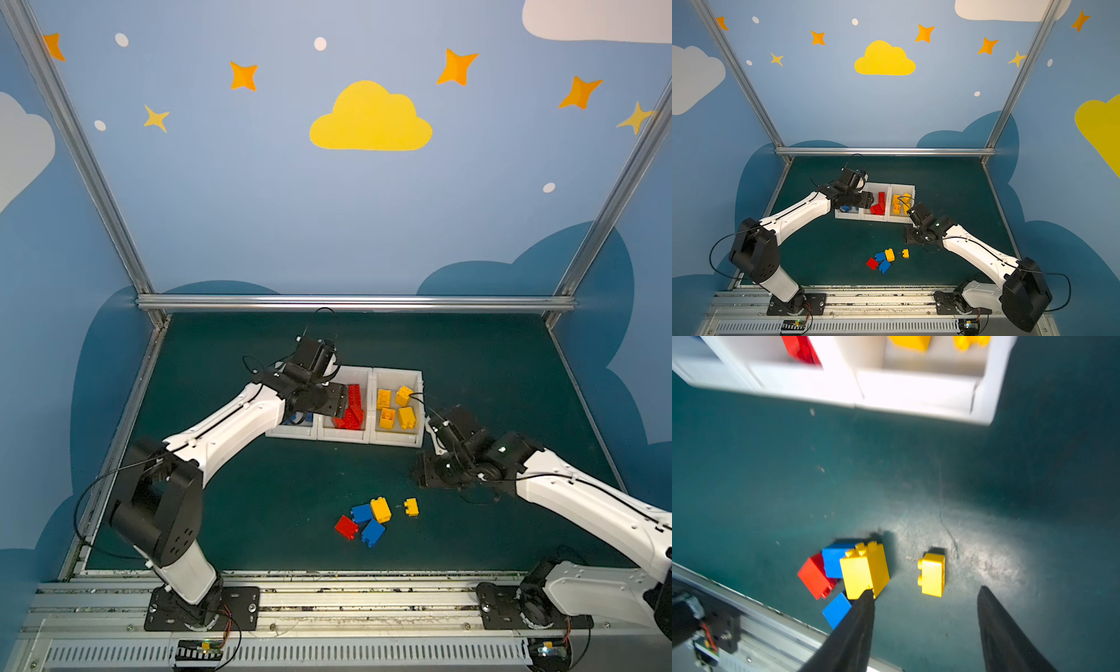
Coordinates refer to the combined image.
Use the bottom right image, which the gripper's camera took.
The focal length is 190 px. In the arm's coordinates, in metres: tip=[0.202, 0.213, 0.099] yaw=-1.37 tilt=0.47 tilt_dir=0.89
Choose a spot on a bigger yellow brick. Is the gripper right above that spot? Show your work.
Bigger yellow brick: pixel (863, 574)
Going straight down, the gripper lands at: (949, 537)
Offset right in the picture ≈ -0.076 m
Offset up in the picture ≈ -0.032 m
Picture right, in the arm's axes = (cos(yaw), sin(yaw)) = (cos(-1.37), sin(-1.37)) = (0.199, -0.980)
Picture up, in the arm's axes = (-sin(yaw), cos(yaw)) = (0.980, 0.199)
Move = offset right * picture right + offset up * picture up = -0.076 * (0.199, -0.980) + (-0.032) * (0.980, 0.199) = (-0.046, 0.068) m
Goal = tip + move = (0.202, 0.213) + (-0.046, 0.068) = (0.156, 0.281) m
Length of the move = sqrt((-0.046)^2 + 0.068^2) = 0.082 m
Lined up (within 0.02 m)? 0.082 >= 0.02, so no
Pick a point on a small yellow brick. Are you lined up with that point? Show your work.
Small yellow brick: pixel (932, 574)
Going straight down, the gripper lands at: (949, 537)
Offset right in the picture ≈ -0.012 m
Offset up in the picture ≈ -0.030 m
Picture right, in the arm's axes = (cos(yaw), sin(yaw)) = (cos(-1.37), sin(-1.37)) = (0.199, -0.980)
Picture up, in the arm's axes = (-sin(yaw), cos(yaw)) = (0.980, 0.199)
Move = offset right * picture right + offset up * picture up = -0.012 * (0.199, -0.980) + (-0.030) * (0.980, 0.199) = (-0.032, 0.006) m
Goal = tip + move = (0.202, 0.213) + (-0.032, 0.006) = (0.170, 0.219) m
Length of the move = sqrt((-0.032)^2 + 0.006^2) = 0.033 m
Lined up (within 0.02 m)? 0.033 >= 0.02, so no
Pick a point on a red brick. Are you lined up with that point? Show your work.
Red brick: pixel (814, 578)
Going straight down, the gripper lands at: (949, 537)
Offset right in the picture ≈ -0.153 m
Offset up in the picture ≈ -0.056 m
Picture right, in the arm's axes = (cos(yaw), sin(yaw)) = (cos(-1.37), sin(-1.37)) = (0.199, -0.980)
Picture up, in the arm's axes = (-sin(yaw), cos(yaw)) = (0.980, 0.199)
Move = offset right * picture right + offset up * picture up = -0.153 * (0.199, -0.980) + (-0.056) * (0.980, 0.199) = (-0.085, 0.139) m
Goal = tip + move = (0.202, 0.213) + (-0.085, 0.139) = (0.117, 0.352) m
Length of the move = sqrt((-0.085)^2 + 0.139^2) = 0.163 m
Lined up (within 0.02 m)? 0.163 >= 0.02, so no
